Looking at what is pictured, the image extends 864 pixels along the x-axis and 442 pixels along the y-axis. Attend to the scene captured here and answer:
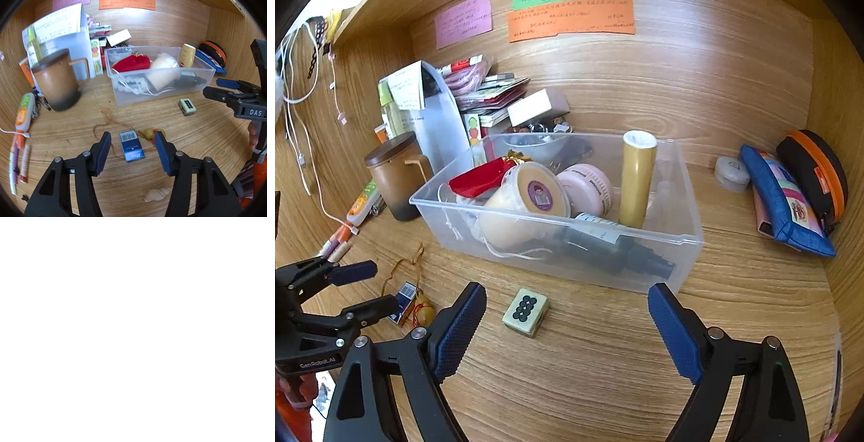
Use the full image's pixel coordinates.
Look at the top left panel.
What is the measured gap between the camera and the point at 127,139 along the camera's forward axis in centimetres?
14.6

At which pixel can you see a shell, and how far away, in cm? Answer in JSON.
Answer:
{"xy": [157, 193], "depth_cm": 9.4}

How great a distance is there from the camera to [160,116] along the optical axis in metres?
0.186

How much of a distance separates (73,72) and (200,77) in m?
0.283

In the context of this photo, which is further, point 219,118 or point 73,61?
point 219,118

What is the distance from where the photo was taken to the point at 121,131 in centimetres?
16.4

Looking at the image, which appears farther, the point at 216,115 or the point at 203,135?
the point at 216,115

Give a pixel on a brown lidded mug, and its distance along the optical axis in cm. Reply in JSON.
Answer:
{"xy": [57, 82], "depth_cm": 14.2}

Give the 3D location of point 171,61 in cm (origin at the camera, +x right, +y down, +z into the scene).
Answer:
(7.3, -8.9, 17.3)

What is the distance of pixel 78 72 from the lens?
256mm

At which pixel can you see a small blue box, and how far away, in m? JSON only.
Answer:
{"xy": [132, 146], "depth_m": 0.139}

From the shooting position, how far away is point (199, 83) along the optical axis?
0.699 feet

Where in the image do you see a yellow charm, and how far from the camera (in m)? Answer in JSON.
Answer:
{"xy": [151, 133], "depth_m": 0.145}

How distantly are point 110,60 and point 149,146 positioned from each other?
0.838 feet

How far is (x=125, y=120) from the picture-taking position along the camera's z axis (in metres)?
0.180

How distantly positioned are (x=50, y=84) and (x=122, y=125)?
153 mm

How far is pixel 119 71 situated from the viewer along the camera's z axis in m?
0.188

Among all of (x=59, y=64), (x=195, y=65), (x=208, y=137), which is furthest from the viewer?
(x=195, y=65)

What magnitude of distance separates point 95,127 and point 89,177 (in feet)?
0.398

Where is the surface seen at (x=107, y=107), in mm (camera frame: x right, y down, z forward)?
(-51, -2, 201)

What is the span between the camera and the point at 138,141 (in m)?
0.144
